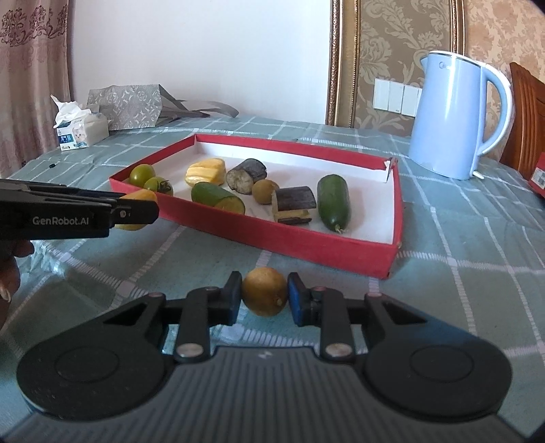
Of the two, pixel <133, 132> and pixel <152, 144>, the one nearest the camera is pixel <152, 144>.
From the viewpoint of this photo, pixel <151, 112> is fifty-seven centimetres away.
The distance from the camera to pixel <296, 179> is thirty-two centimetres.
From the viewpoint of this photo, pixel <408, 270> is nineteen centimetres away.
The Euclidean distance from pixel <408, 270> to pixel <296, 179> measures eighteen centimetres.
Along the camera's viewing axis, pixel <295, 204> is twenty-two centimetres out.
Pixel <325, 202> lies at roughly twenty-three centimetres from the camera.
